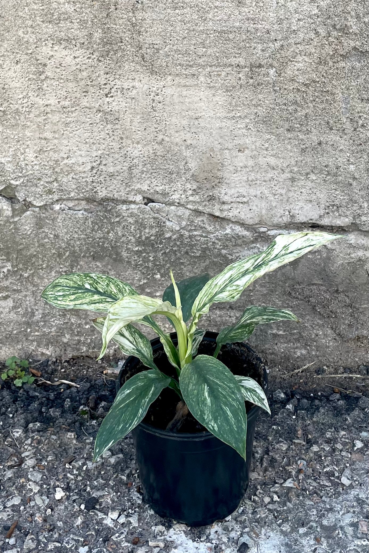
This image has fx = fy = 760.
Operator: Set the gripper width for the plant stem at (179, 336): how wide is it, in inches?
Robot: The true width of the plant stem at (179, 336) is 0.4 inches.
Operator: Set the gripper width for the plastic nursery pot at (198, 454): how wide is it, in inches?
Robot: The true width of the plastic nursery pot at (198, 454) is 5.3 inches.
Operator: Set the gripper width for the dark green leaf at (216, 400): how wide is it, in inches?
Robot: The true width of the dark green leaf at (216, 400) is 2.1 inches.
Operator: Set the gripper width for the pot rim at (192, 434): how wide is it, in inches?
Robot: The true width of the pot rim at (192, 434) is 6.1 inches.
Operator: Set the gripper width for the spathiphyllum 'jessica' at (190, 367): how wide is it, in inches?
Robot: The true width of the spathiphyllum 'jessica' at (190, 367) is 10.7 inches.
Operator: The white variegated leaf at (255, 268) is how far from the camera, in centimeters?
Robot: The white variegated leaf at (255, 268) is at a depth of 74.8 centimeters.
